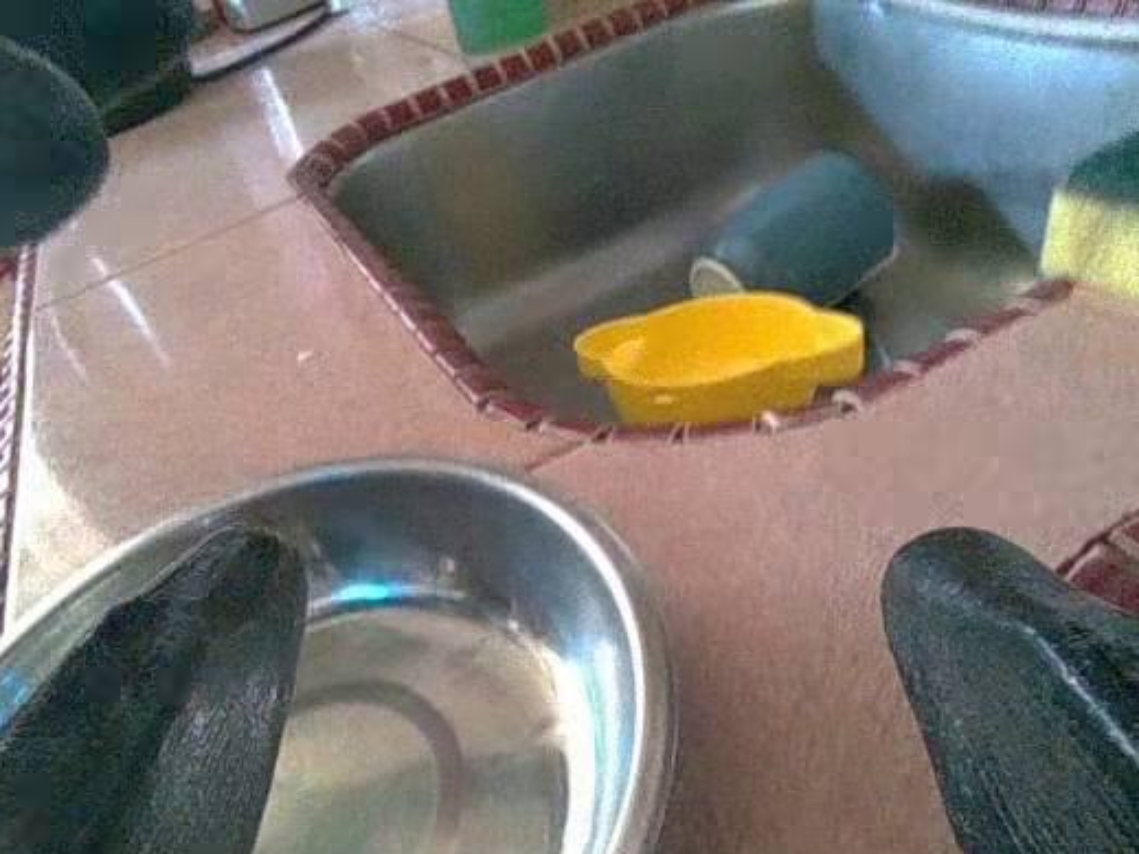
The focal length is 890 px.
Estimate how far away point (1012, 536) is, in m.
0.170
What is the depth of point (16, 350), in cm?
38.4
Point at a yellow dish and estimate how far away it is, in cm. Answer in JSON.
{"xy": [705, 361], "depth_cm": 41.7}
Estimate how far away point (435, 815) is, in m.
0.159
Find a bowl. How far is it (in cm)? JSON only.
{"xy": [466, 806], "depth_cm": 15.8}
